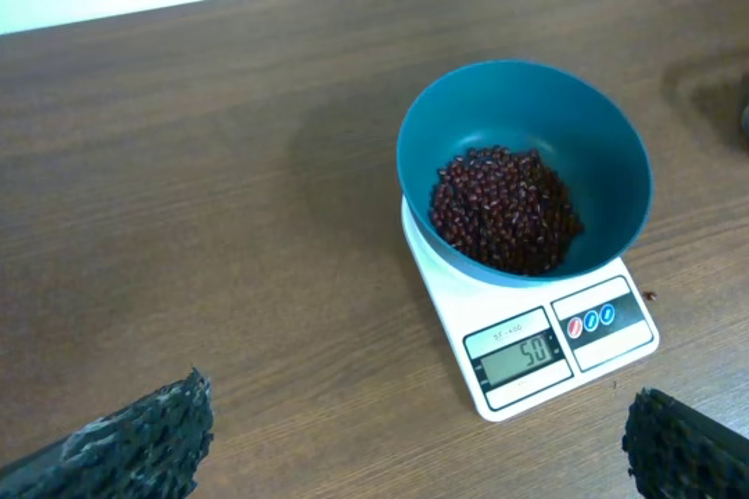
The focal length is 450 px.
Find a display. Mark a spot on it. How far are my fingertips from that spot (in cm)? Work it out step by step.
Where the fingertips would meet: pixel (422, 409), depth ≈ 9.5 cm
Display: pixel (526, 354), depth ≈ 32.6 cm
Ahead = object depth - fingertip depth = 32.6 - 9.5 = 23.1 cm
Right of the fingertips ≈ 7.3 cm
Down from the fingertips ≈ 4.2 cm
Straight-line distance = sqrt(ahead^2 + right^2 + down^2) = sqrt(23.1^2 + 7.3^2 + 4.2^2) = 24.6 cm
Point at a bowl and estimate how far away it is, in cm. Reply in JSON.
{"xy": [516, 104], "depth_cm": 35.2}
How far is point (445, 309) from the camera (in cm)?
32.9
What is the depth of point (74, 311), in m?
0.328
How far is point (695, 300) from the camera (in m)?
0.377
